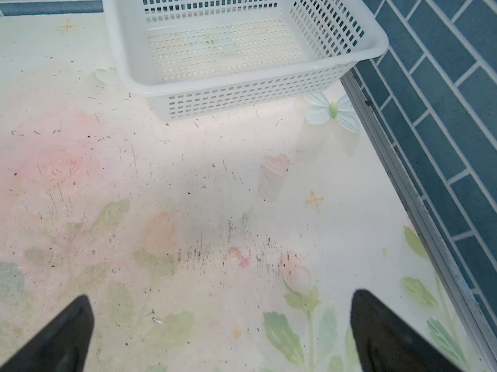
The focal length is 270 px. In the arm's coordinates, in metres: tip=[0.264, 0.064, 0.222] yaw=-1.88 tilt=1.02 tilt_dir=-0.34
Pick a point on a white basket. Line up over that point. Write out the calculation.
White basket: pixel (242, 99)
Where the gripper would land: (208, 321)
Offset right in the picture ~ 0.047 m
Offset up in the picture ~ 0.253 m
Picture right, in the arm's axes = (cos(yaw), sin(yaw)) = (cos(-1.88), sin(-1.88)) = (-0.304, -0.953)
Picture up, in the arm's axes = (-sin(yaw), cos(yaw)) = (0.953, -0.304)
Move = offset right * picture right + offset up * picture up = 0.047 * (-0.304, -0.953) + 0.253 * (0.953, -0.304) = (0.227, -0.122) m
Goal = tip + move = (0.264, 0.064) + (0.227, -0.122) = (0.491, -0.058) m
Distance to move = sqrt(0.227**2 + (-0.122)**2) = 0.258 m
Lined up before moving (within 0.02 m)? 0.258 >= 0.02, so no
